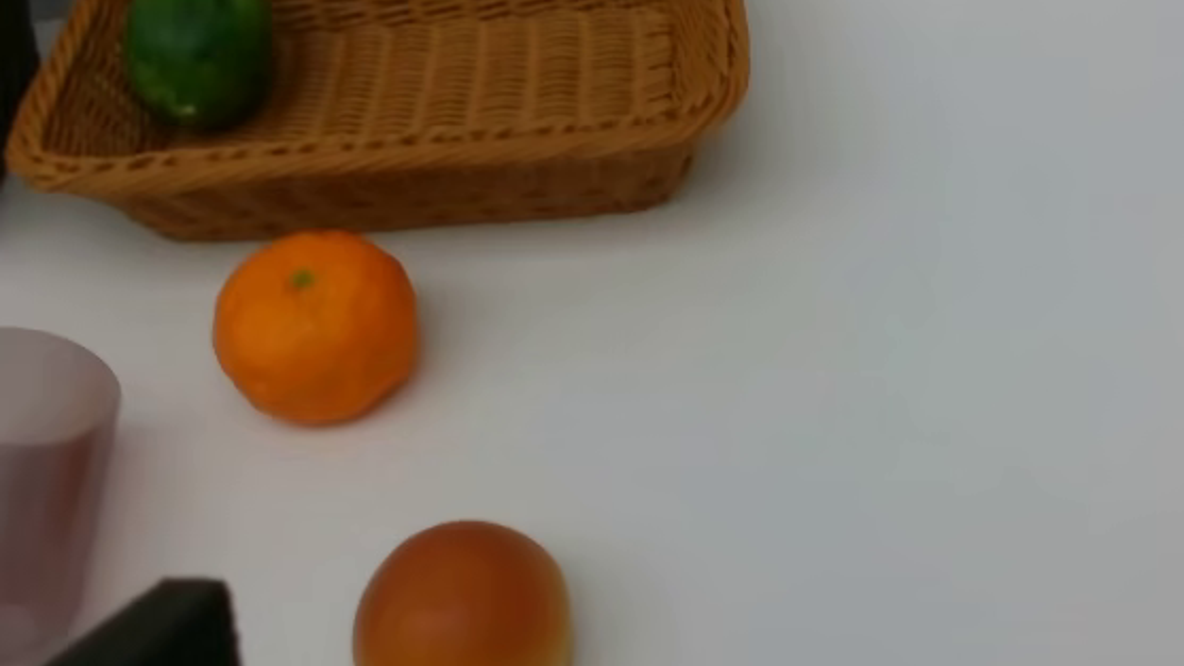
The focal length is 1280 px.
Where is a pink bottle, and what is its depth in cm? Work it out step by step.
Location: (58, 392)
Opposite edges: (60, 339), (60, 639)
Size in pixels = 639 - 339 = 300 px
Real size ≈ 10.5 cm
Distance from the camera = focal length · real size / size in pixels = 1280 · 10.5 / 300 = 44.8 cm
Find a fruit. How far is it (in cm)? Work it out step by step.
Location: (313, 326)
Opposite edges: (215, 327), (417, 327)
Size in pixels = 417 - 215 = 202 px
Real size ≈ 7.0 cm
Distance from the camera = focal length · real size / size in pixels = 1280 · 7.0 / 202 = 44.4 cm
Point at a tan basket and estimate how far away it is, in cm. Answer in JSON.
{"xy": [506, 52], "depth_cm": 61.3}
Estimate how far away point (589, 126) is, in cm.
48.3
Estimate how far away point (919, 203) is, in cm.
53.4
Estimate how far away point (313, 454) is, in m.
0.475
